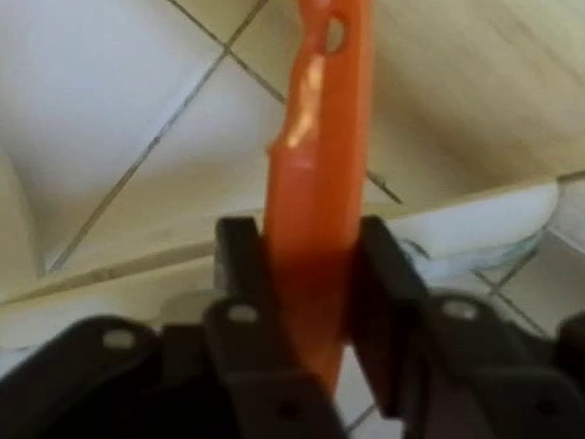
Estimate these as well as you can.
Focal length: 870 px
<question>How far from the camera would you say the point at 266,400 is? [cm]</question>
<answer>10.1</answer>
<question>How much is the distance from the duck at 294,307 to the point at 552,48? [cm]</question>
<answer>Duck not visible.</answer>
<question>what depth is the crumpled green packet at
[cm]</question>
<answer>No crumpled green packet in this image.</answer>
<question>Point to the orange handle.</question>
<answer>325,82</answer>
